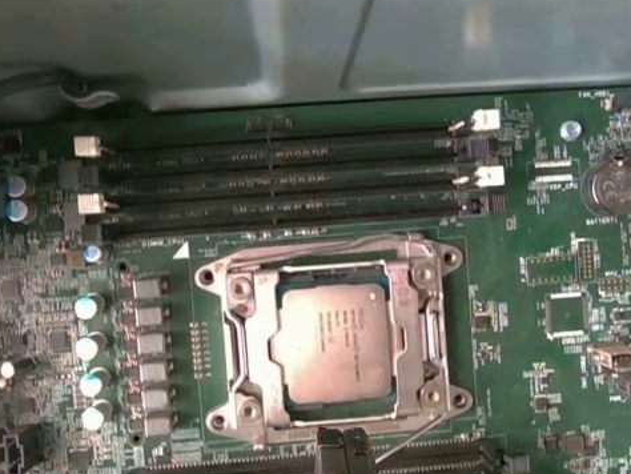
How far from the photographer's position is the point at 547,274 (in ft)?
0.68

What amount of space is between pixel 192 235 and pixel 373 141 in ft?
0.26

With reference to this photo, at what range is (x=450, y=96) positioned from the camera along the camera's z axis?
0.21 m

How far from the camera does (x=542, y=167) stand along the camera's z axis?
0.683 ft

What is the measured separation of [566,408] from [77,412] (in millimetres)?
191

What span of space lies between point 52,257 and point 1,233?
0.02 meters

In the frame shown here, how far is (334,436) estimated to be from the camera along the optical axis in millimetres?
152

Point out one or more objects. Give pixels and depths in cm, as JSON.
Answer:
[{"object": "thin lever", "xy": [413, 437], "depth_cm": 20.3}, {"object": "cpu", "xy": [336, 340], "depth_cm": 19.5}, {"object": "cover", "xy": [330, 266], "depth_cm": 19.7}]

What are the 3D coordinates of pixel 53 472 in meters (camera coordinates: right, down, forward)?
(-0.100, 0.090, 0.199)

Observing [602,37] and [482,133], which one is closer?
[602,37]

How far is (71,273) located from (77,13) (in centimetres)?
10.6

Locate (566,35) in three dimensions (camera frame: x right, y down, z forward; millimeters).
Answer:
(74, -60, 156)

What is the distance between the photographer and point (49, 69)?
0.525 ft

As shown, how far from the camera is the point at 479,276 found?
20.6cm

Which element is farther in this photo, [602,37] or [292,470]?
[292,470]

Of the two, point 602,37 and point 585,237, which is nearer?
point 602,37

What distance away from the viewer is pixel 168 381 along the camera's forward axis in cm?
19.9

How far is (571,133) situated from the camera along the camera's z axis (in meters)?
0.21
